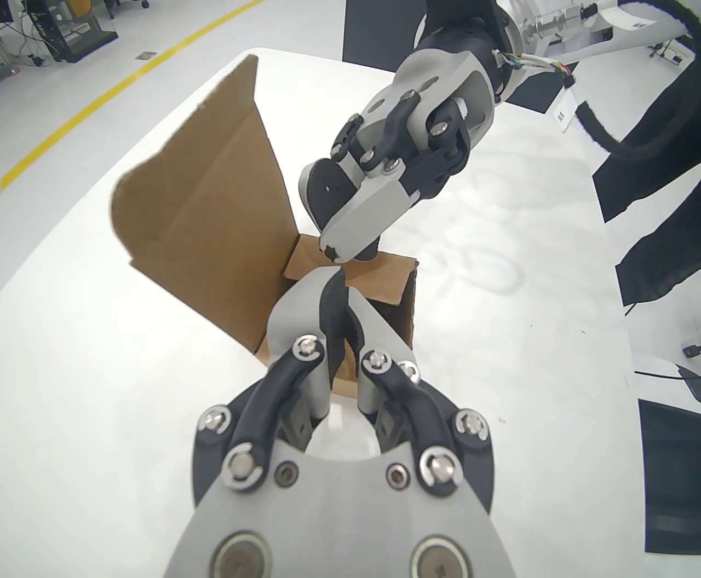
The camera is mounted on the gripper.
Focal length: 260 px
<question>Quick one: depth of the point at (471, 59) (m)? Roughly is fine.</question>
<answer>0.12 meters</answer>
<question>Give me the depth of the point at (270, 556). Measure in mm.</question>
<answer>47 millimeters</answer>
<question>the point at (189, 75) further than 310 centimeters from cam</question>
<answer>no</answer>
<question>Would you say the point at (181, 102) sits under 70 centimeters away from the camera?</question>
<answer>no</answer>
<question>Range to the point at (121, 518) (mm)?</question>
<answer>158 millimeters</answer>
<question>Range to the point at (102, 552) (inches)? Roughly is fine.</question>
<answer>6 inches</answer>
